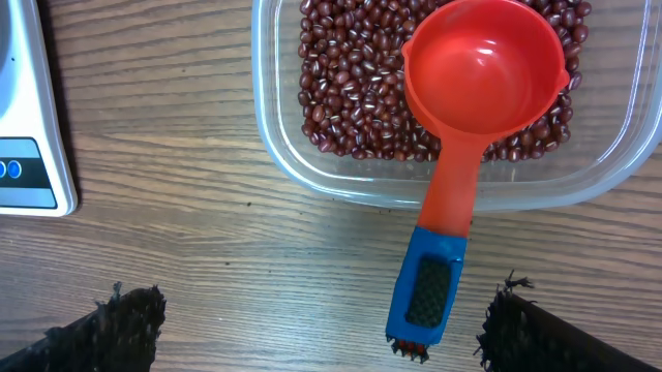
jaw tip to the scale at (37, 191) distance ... 27.0cm
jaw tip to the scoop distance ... 13.0cm
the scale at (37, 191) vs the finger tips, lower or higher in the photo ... higher
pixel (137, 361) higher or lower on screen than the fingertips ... lower
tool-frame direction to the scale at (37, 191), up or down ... down
